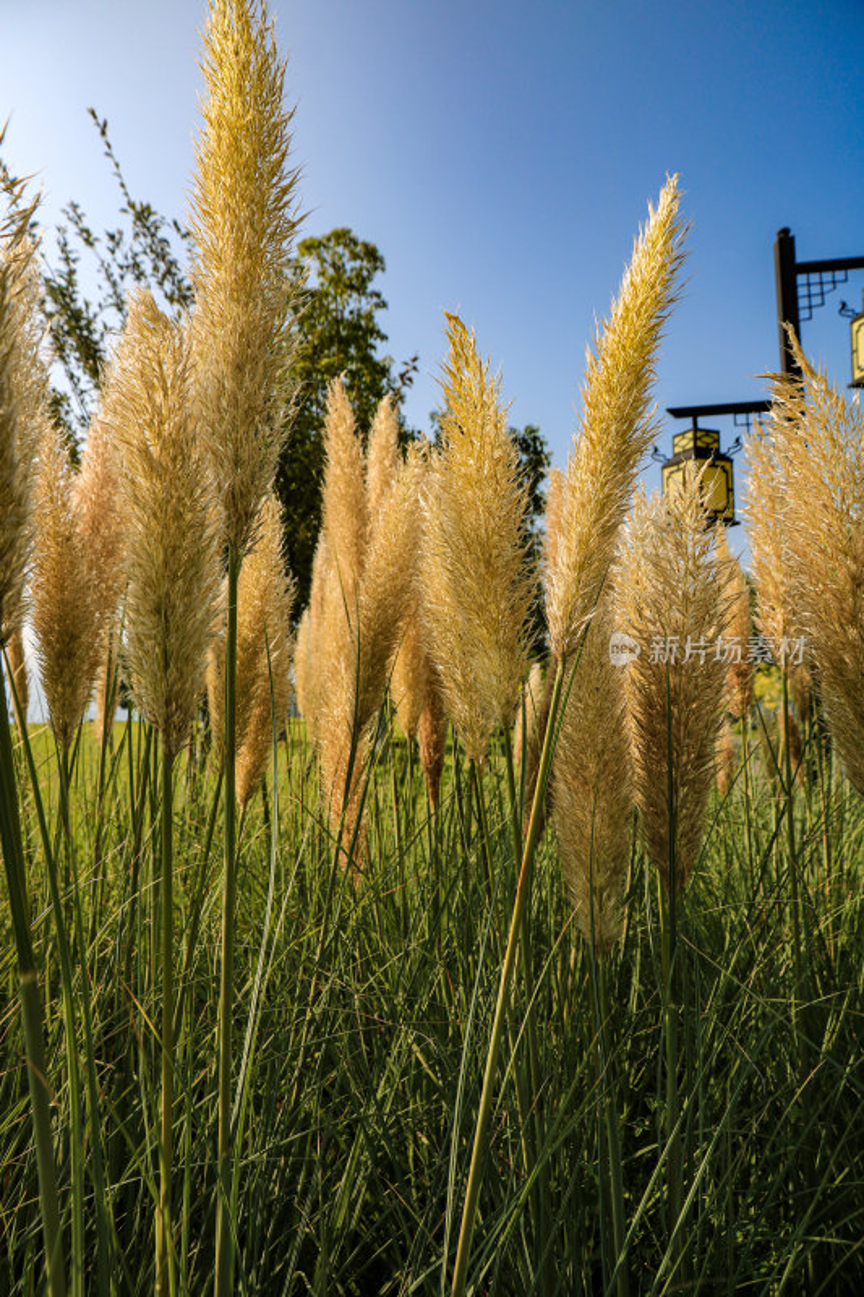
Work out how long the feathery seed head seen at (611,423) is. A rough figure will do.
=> Maybe 474 mm.
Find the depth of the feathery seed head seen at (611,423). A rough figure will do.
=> Approximately 960 mm.
